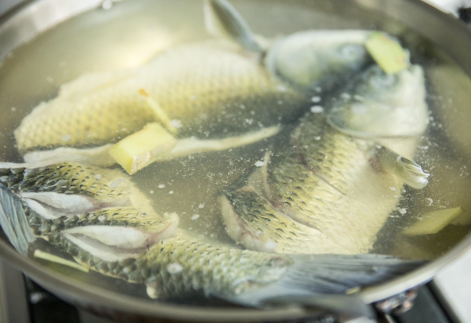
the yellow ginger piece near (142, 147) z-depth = 25.9 centimeters
